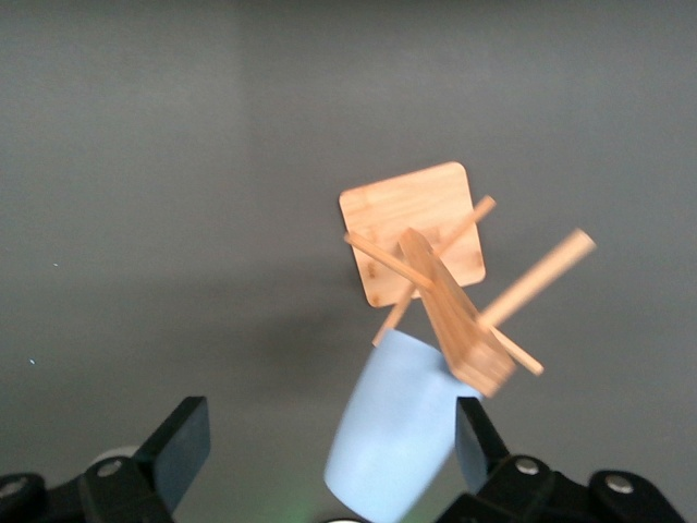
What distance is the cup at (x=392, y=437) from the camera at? Close to 0.251 m.
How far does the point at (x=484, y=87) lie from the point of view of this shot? Depth: 0.509 m.
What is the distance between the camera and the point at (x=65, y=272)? Roughly 0.571 m from the viewpoint.
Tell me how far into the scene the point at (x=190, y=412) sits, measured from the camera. The camera is 0.136 m from the point at (x=190, y=412).
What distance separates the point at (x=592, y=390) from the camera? It's roughly 0.613 m from the lens.
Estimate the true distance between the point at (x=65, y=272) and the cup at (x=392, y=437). 0.532 m
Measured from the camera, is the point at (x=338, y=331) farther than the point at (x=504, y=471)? Yes
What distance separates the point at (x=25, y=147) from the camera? 0.529 m or so.
